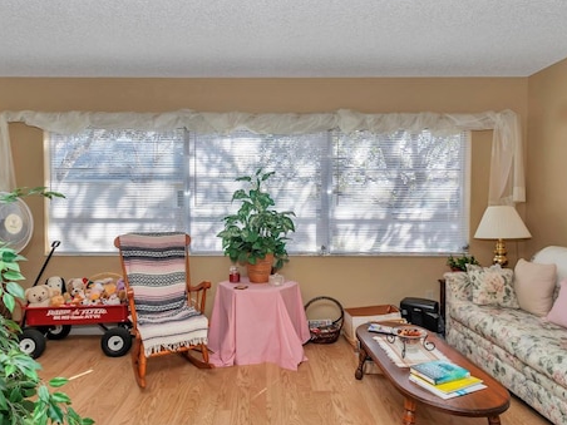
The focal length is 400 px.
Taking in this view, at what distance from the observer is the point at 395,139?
4.07 m

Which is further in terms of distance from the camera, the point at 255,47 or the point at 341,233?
the point at 341,233

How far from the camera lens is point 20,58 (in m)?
3.41

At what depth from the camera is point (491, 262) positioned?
13.7 feet

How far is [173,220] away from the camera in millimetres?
4018

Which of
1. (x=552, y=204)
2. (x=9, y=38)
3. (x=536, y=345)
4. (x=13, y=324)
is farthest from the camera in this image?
(x=552, y=204)

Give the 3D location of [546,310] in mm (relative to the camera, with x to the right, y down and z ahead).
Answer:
(1952, 729, 3072)

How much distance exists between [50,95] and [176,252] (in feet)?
6.81

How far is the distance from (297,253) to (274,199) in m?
0.60

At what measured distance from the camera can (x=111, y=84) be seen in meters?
3.94

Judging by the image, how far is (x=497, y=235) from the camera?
3.58 metres

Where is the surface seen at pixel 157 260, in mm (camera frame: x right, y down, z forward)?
(-1067, 403, 3366)

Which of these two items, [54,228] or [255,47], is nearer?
[255,47]

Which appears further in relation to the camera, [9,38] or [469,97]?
[469,97]

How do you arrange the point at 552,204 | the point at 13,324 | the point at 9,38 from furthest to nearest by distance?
the point at 552,204
the point at 9,38
the point at 13,324

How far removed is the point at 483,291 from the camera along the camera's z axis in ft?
10.9

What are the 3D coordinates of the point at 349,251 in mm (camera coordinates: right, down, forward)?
(660, 394, 4099)

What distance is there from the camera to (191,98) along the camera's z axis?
398 cm

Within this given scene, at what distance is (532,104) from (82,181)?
14.7ft

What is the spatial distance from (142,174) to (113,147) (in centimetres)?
39

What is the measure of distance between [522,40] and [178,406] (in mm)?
3663

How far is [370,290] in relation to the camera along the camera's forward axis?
13.5ft

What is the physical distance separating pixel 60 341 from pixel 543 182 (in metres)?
4.82
